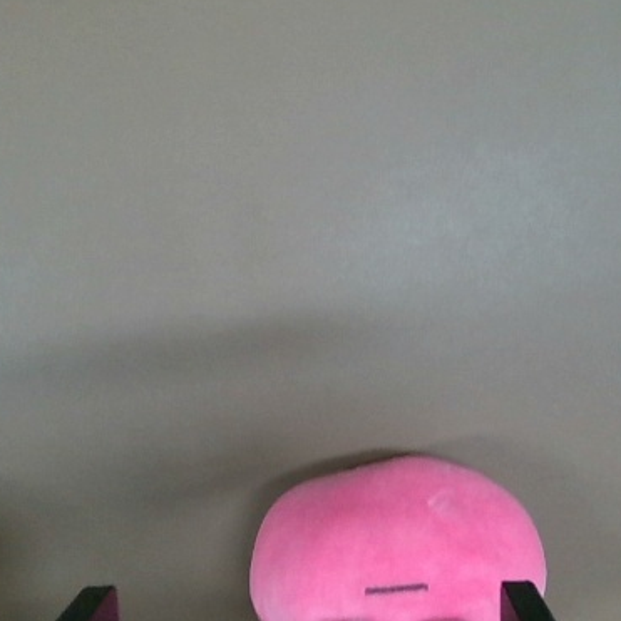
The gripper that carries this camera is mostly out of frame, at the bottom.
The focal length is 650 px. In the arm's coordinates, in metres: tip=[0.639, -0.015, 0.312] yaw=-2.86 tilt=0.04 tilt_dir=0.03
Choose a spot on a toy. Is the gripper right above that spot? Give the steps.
Toy: at (385, 558)
Spot straight below the gripper: (350, 393)
Error right in the image ~ 0.022 m
Error up in the image ~ -0.074 m
Image right, in the arm's axes = (cos(yaw), sin(yaw)) = (cos(-2.86), sin(-2.86)) = (-0.961, -0.278)
Image up, in the arm's axes = (-sin(yaw), cos(yaw)) = (0.278, -0.961)
Move = error right * image right + error up * image up = 0.022 * (-0.961, -0.278) + (-0.074) * (0.278, -0.961) = (-0.042, 0.065) m
Goal = tip + move = (0.639, -0.015) + (-0.042, 0.065) = (0.597, 0.050) m
Distance to move = sqrt((-0.042)**2 + 0.065**2) = 0.077 m
Lined up (within 0.02 m)? 0.077 >= 0.02, so no
